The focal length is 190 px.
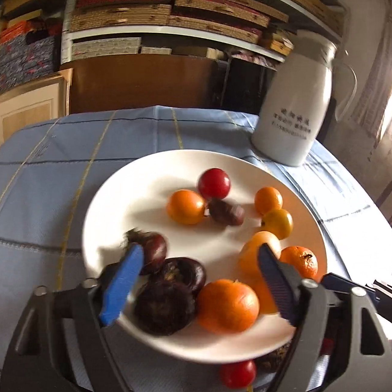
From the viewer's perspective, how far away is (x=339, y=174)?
1.240 feet

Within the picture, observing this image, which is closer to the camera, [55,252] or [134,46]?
[55,252]

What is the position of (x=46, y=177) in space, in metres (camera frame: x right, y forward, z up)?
(-0.238, 0.223, 0.031)

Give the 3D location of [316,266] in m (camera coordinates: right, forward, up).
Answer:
(0.115, 0.142, -0.068)

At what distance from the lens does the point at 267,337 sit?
4.08 inches

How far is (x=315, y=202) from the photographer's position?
28.9cm

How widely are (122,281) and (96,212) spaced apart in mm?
100

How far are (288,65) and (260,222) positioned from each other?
0.31m

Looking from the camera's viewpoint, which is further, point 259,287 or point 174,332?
point 259,287

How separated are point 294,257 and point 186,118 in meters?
0.40

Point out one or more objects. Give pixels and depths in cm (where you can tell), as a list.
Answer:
- blue tablecloth (35, 195)
- white plate (142, 186): 21.9 cm

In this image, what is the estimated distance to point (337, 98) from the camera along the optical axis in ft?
3.40

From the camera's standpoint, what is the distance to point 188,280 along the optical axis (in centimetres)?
13.3

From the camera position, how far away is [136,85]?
0.85 meters

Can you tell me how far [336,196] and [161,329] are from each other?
402 mm

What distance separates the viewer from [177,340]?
98mm

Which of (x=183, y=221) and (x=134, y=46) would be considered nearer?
(x=183, y=221)

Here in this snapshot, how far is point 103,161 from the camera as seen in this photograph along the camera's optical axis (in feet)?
0.89
